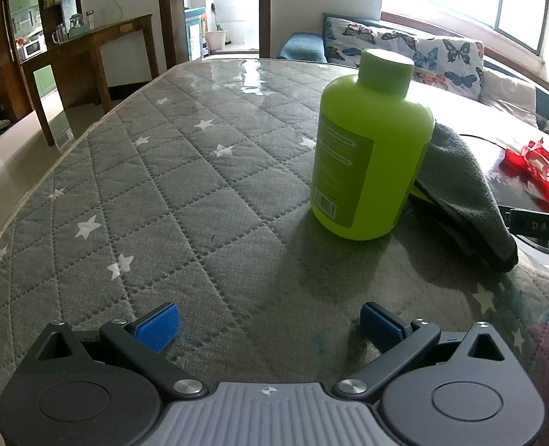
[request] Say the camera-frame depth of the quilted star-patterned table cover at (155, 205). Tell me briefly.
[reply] Depth: 0.21 m.
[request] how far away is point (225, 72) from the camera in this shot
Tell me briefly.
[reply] Estimated at 0.45 m.
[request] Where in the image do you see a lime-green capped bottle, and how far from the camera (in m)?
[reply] (371, 148), 0.13 m
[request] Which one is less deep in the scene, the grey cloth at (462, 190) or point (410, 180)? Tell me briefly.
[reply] I'd say point (410, 180).
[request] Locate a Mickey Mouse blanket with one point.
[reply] I can't answer that: there isn't a Mickey Mouse blanket in the photo.
